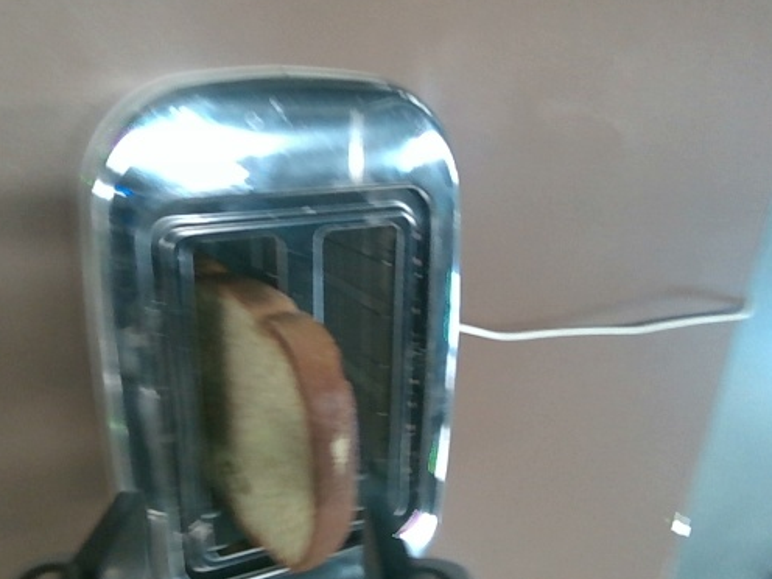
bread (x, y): column 270, row 419
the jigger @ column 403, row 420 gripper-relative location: not in frame
